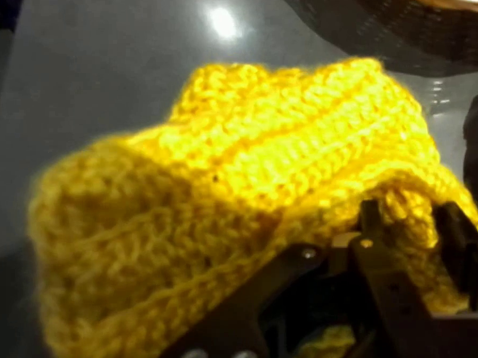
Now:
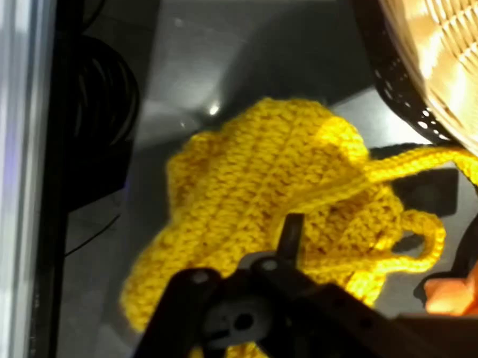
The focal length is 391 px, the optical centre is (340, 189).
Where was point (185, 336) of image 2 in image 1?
on the gripper
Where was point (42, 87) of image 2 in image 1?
out of view
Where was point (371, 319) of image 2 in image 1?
on the gripper
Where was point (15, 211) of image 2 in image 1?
out of view
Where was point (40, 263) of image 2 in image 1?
out of view
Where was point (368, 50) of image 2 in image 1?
out of view
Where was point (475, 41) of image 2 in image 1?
out of view
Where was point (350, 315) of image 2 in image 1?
on the gripper
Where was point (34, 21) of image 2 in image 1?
out of view
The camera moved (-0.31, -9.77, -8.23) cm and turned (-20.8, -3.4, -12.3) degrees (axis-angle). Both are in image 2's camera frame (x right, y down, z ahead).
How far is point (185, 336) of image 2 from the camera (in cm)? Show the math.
Same point in image 1: it moves with the camera, so can't triangulate
Estimated depth ≈ 8.6 cm
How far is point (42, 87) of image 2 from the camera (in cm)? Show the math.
Same point in image 1: out of view, so can't triangulate
Estimated depth ≈ 29.1 cm
